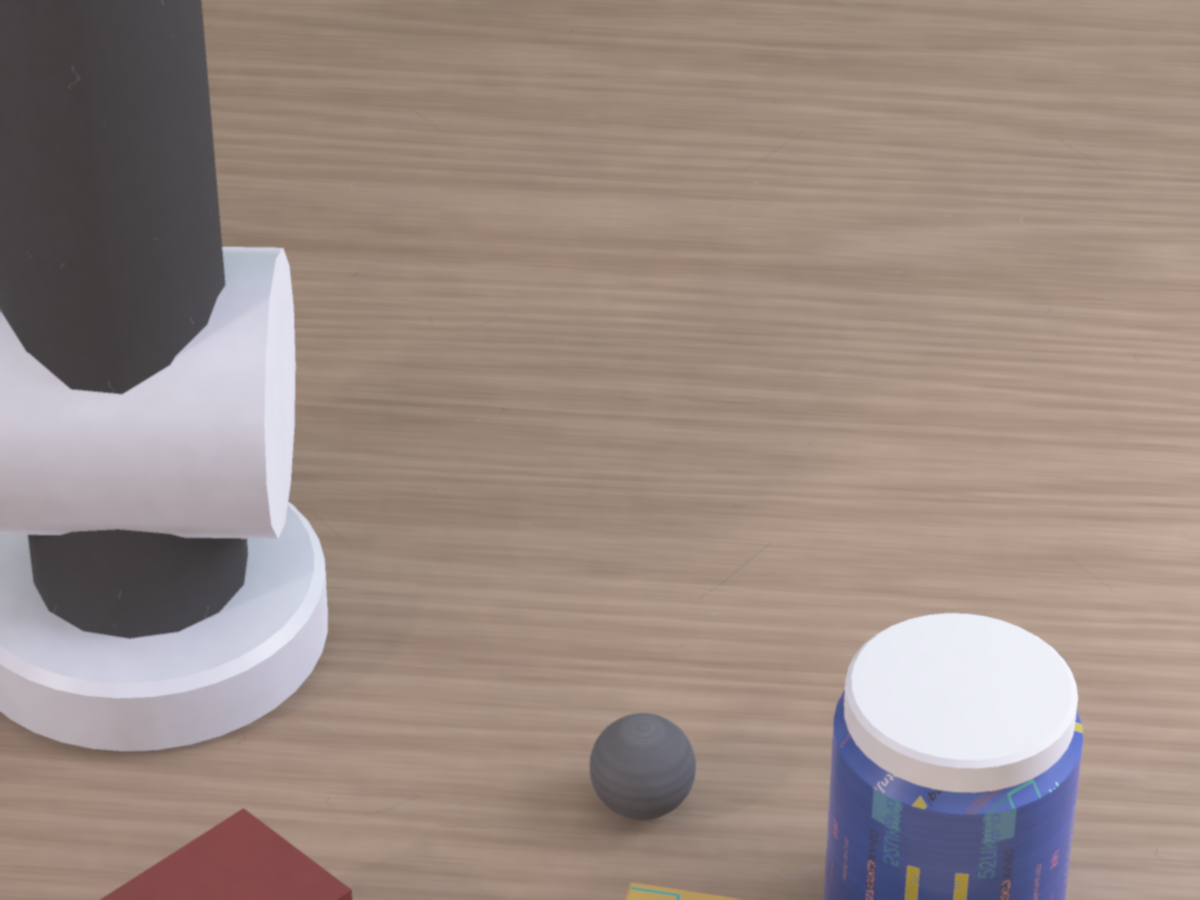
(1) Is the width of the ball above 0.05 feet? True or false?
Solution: True
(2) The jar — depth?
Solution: 4.1 feet
